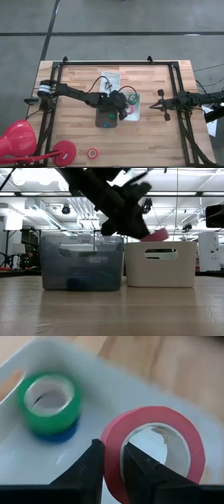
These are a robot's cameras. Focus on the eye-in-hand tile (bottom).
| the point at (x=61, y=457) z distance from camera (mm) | 208 |
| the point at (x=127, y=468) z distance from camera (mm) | 88 |
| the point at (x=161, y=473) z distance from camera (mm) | 68 |
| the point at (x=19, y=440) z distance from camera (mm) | 203 |
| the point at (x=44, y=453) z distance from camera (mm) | 204 |
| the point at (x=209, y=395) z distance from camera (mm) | 329 |
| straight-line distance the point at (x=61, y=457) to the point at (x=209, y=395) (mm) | 279 |
